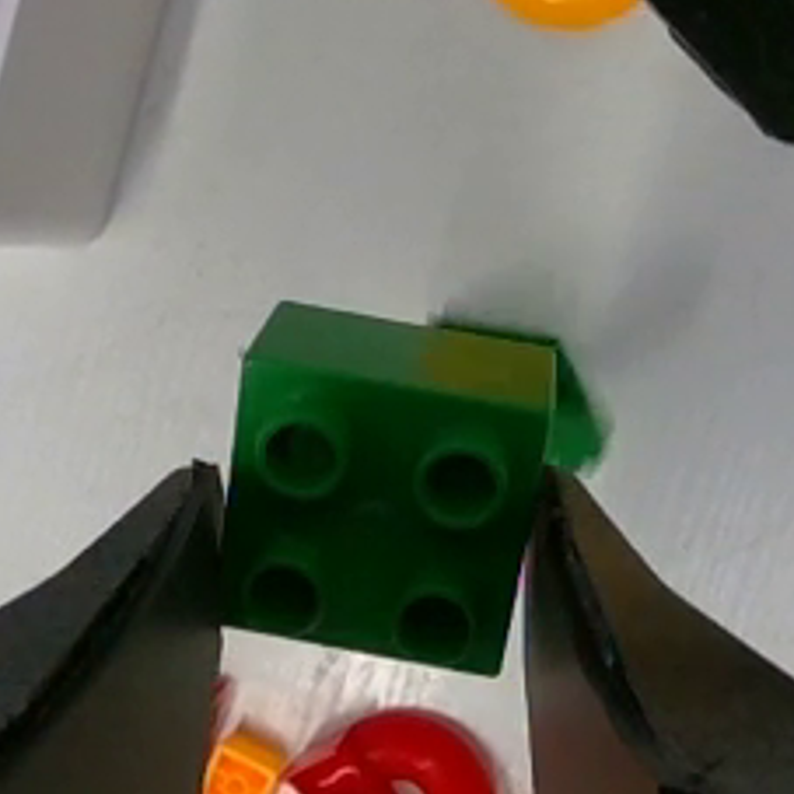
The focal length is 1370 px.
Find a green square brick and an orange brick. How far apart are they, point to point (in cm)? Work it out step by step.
Green square brick: at (390, 438), depth ≈ 13.3 cm
Orange brick: at (243, 771), depth ≈ 32.6 cm
Difference across the image ≈ 10.3 cm
Depth difference = 32.6 - 13.3 = 19.3 cm
Straight-line distance = √(difference across the image² + depth difference²) = √(10.3² + 19.3²) = 21.9 cm
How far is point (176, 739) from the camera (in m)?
0.113
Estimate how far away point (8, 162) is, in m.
0.282
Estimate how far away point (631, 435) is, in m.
0.314
